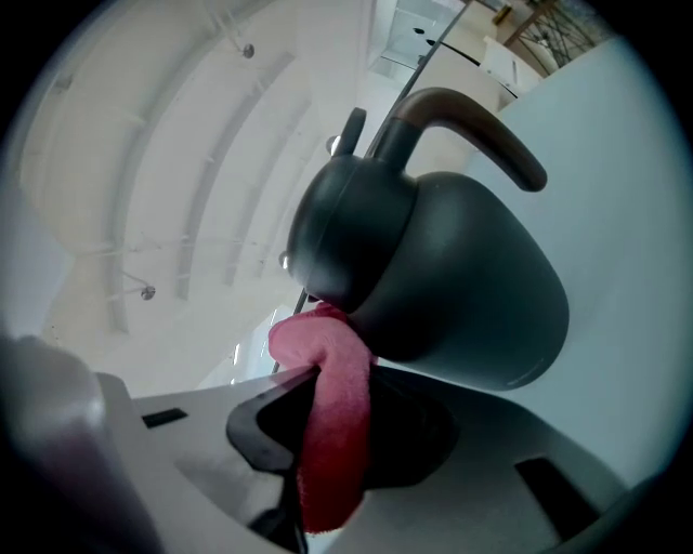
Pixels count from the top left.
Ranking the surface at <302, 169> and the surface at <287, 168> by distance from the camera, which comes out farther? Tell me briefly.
The more distant is the surface at <302, 169>.
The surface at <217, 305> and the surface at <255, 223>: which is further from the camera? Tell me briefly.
Farther: the surface at <255, 223>
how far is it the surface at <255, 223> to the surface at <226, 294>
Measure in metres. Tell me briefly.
Somewhere around 2.01m.
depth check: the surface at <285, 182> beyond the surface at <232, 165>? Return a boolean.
true
